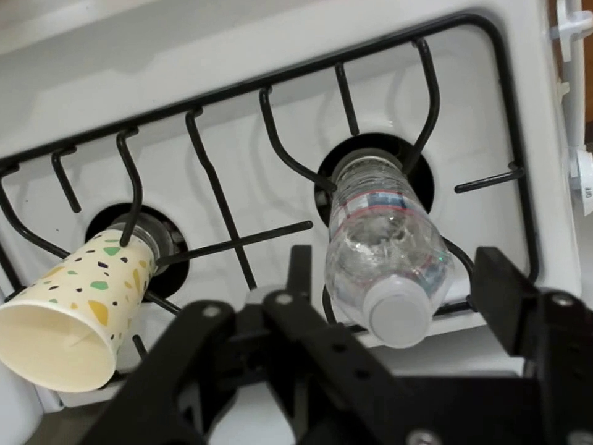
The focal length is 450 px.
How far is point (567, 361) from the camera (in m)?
0.091
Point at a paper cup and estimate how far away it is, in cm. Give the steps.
Pixel: (56, 331)
Edges: (50, 270), (116, 361)
Size in pixels = √((116 - 50)² + (361 - 270)²) = 112 px
Physical size ≈ 8.0 cm
Distance = focal length · physical size / size in pixels = 450 · 8.0 / 112 = 32.1 cm
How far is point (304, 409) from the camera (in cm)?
10.4
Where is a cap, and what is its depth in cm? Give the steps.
Pixel: (396, 305)
Edges: (385, 344), (408, 278)
Size in pixels = √((408 - 385)² + (344 - 278)²) = 70 px
Physical size ≈ 3.0 cm
Distance = focal length · physical size / size in pixels = 450 · 3.0 / 70 = 19.3 cm
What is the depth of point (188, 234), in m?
0.410
